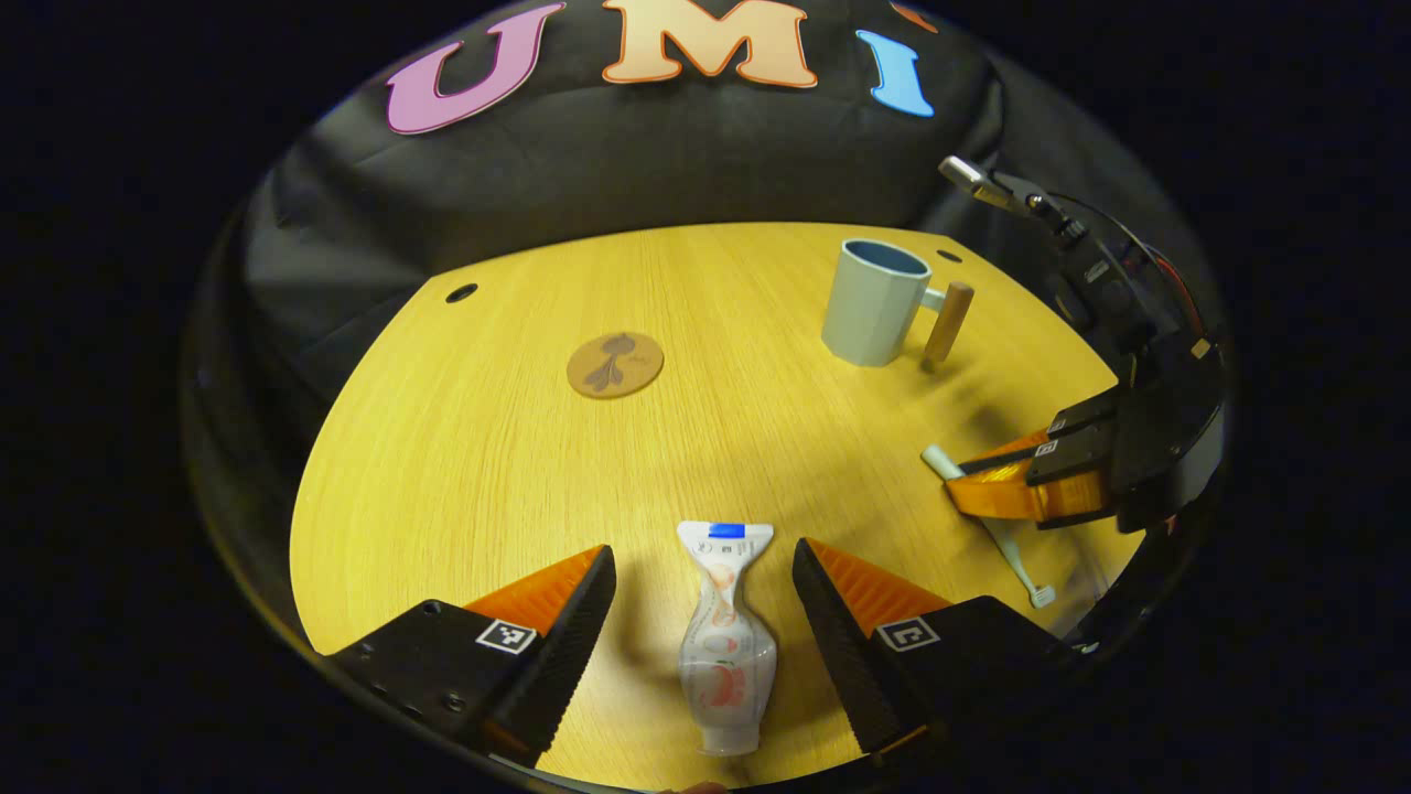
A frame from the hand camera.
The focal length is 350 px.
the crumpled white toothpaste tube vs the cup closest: The crumpled white toothpaste tube
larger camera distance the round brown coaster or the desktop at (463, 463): The round brown coaster
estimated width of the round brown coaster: 0.081 metres
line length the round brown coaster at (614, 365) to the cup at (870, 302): 0.203 metres
